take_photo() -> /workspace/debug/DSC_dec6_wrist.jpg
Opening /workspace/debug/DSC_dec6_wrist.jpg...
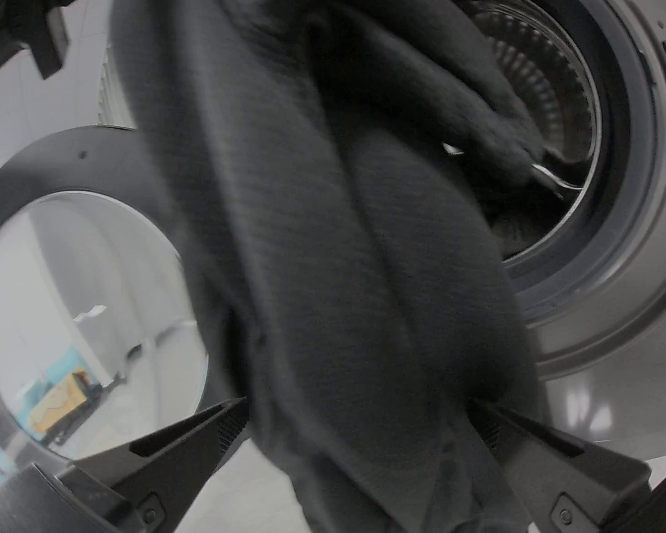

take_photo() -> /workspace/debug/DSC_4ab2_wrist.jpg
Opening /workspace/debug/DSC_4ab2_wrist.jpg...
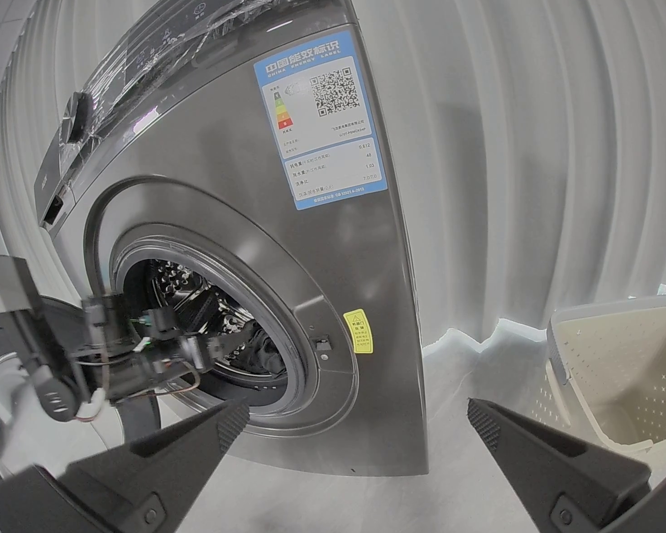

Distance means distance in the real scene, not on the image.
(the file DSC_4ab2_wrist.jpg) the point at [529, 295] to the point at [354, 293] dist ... 0.708m.
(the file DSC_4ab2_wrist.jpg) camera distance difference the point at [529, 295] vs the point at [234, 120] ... 0.434m.
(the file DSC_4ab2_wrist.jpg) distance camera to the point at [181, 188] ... 0.185m.
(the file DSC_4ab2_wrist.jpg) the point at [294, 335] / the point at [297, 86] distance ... 0.222m.
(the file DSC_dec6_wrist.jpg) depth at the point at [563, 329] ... 0.129m.
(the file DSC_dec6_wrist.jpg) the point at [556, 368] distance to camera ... 0.140m.
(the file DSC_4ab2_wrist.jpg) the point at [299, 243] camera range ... 0.186m.
